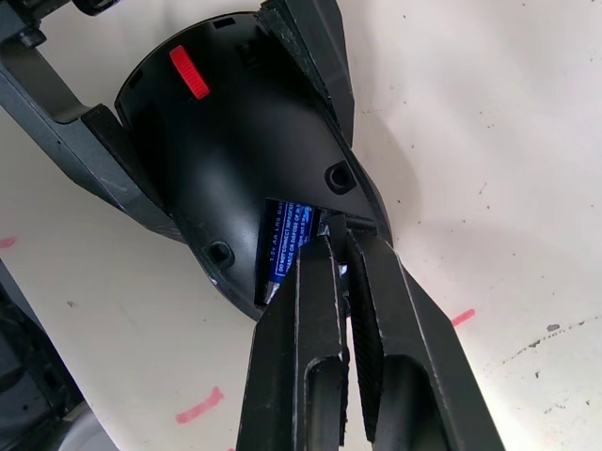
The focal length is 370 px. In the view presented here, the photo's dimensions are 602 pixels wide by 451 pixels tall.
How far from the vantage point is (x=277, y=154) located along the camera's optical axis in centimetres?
10.4

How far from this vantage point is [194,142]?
107 millimetres

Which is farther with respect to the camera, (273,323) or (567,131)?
(567,131)

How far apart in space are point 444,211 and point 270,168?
62mm

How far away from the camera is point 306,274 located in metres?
0.078

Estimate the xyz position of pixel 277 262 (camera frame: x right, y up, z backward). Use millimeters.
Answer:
(-7, -11, -110)

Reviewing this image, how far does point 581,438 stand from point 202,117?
16.3 cm

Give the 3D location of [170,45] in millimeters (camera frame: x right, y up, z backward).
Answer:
(-40, 56, -113)

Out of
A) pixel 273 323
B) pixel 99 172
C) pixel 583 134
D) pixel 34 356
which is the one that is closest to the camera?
pixel 273 323

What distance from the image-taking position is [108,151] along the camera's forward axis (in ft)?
0.310

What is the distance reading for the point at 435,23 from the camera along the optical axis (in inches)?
4.79

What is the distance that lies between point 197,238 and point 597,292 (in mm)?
132

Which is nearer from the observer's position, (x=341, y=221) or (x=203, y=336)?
(x=341, y=221)

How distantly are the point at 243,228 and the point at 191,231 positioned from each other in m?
0.017

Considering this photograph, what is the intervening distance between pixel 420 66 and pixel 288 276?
0.089m

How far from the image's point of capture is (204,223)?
0.354 ft

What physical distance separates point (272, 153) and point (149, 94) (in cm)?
4.4

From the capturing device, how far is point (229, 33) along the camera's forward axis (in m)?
0.113

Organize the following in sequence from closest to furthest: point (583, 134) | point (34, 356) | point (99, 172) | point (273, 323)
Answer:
point (273, 323)
point (99, 172)
point (583, 134)
point (34, 356)

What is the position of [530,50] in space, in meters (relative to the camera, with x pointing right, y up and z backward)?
(0.076, 0.058, -0.119)

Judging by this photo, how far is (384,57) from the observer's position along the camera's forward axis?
0.124 metres

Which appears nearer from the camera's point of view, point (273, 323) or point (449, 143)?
point (273, 323)

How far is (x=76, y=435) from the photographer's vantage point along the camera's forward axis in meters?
0.272
